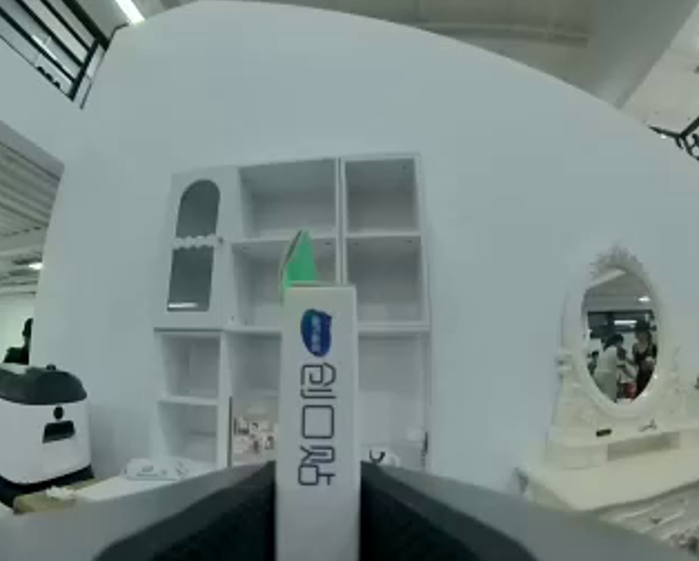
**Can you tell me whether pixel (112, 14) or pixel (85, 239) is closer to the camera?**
pixel (85, 239)

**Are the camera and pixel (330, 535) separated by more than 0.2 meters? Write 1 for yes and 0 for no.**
0

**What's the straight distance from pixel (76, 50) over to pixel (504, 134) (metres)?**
3.20

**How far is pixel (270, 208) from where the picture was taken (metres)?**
1.47

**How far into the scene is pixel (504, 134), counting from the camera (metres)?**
1.49

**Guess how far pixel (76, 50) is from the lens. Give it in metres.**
1.93

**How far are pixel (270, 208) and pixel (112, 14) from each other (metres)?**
3.85

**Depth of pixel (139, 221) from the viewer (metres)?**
1.55

